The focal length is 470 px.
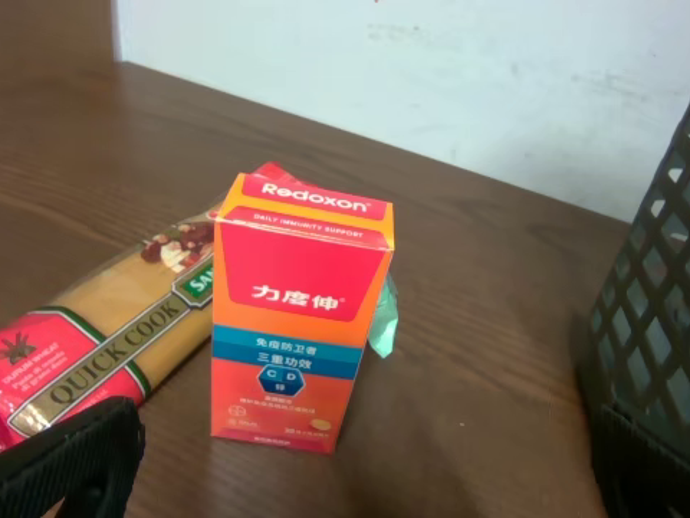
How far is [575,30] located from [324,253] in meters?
0.470

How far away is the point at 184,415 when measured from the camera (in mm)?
268

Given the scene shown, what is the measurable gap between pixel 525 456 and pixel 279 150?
0.415 m

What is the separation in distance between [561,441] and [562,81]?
1.331 feet

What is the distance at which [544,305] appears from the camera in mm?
405

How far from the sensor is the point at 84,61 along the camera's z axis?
24.89 inches

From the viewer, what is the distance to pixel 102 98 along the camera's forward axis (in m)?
0.581

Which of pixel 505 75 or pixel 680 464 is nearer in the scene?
pixel 680 464

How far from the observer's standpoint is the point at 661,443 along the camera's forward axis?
0.071m

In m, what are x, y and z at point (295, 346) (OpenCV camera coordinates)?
(-0.022, 0.039, 0.210)

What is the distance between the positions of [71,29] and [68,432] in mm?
680

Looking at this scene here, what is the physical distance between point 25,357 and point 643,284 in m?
0.335

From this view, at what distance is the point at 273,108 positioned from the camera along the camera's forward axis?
654 millimetres

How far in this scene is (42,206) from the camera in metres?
0.395

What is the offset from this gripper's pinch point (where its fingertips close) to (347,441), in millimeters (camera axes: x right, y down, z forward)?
(-2, 72, 176)

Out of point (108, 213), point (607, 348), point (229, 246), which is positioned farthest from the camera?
point (108, 213)

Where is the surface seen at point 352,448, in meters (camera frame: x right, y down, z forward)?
(0.005, 0.109, 0.268)

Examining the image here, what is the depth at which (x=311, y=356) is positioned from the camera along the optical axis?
0.214 meters

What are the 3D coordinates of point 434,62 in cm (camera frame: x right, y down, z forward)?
(10.8, -23.6, 55.6)

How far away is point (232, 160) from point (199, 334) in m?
0.270

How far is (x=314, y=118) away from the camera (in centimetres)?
64.7

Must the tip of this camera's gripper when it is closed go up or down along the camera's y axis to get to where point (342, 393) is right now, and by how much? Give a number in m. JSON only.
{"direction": "down", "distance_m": 0.032}

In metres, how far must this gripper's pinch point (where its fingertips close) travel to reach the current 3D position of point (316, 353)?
0.119

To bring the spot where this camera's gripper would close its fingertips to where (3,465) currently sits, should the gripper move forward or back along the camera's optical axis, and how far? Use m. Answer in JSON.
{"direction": "back", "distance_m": 0.028}

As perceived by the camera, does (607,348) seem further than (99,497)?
Yes

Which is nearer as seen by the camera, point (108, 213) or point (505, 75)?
point (108, 213)

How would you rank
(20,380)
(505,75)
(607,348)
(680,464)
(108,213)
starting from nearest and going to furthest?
(680,464) → (20,380) → (607,348) → (108,213) → (505,75)
